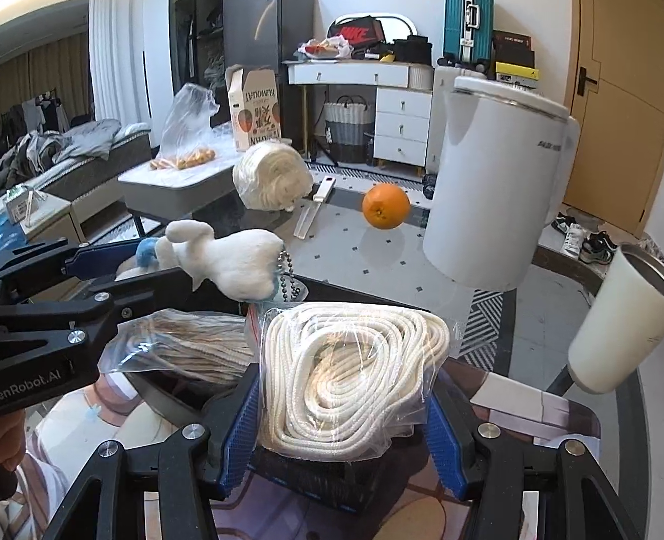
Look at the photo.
quick q: point (184, 145) farther from cam than the plush toy at (236, 259)?

Yes

What distance is the dark box at (315, 490) from the camera at, in centimeters?

Roughly 12.8 centimetres.

Which sits in front relative to the camera, point (138, 214) or point (512, 317)?

The nearer one is point (512, 317).

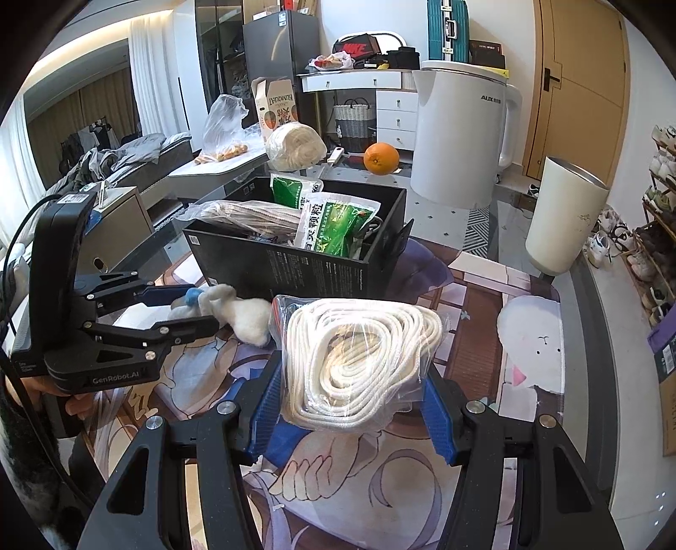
quick q: point (450, 388) farther from cam than the mat at (478, 351)?

No

What distance is point (236, 374) from the camera at, in centimeters?

Roughly 18.0 centimetres.

Which sits in front relative to the camera, point (199, 101) or point (451, 136)?

The nearer one is point (451, 136).

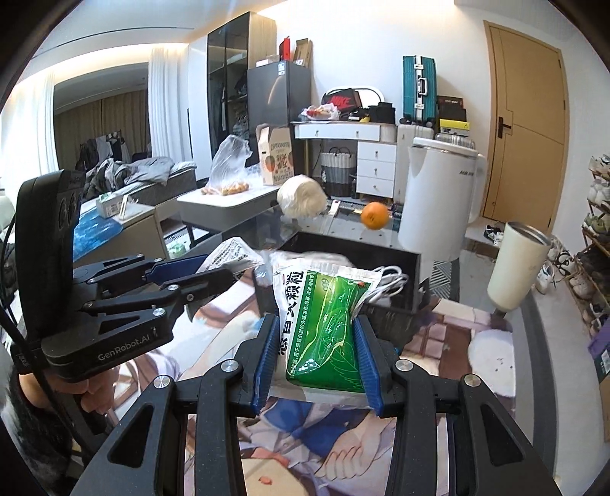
quick q: the printed mat at (343, 450) farther from cam than point (424, 265)?

No

What distance is the tray at (381, 250) from the camera at, in centimeters?

Roughly 29.8 centimetres.

Which sits in front relative to the camera, the green-and-white sachet at (328, 328) or point (310, 113)?

The nearer one is the green-and-white sachet at (328, 328).

